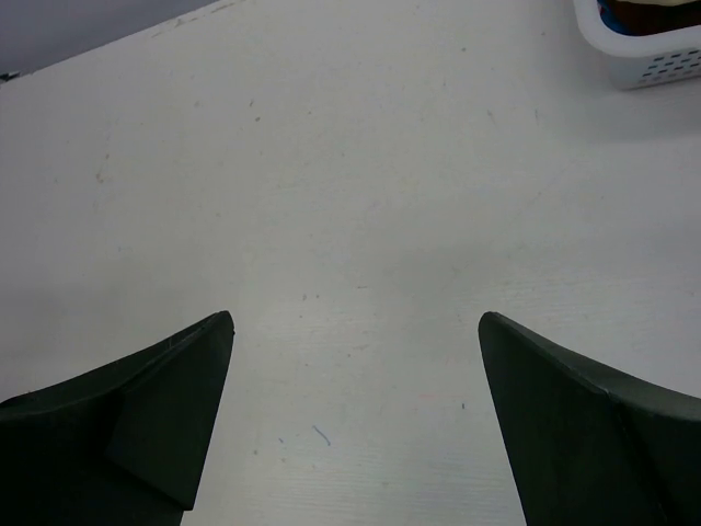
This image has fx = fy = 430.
distance camera to point (549, 267):
36 centimetres.
nearer to lens (point (665, 462) / point (322, 309)):
Point (665, 462).
point (536, 192) depth estimate:
38 centimetres.
nearest to cam (point (289, 493)|point (677, 398)):
Point (677, 398).
d(point (449, 286), point (665, 462)):
33 centimetres.
point (449, 286) camera depth:
39 centimetres.
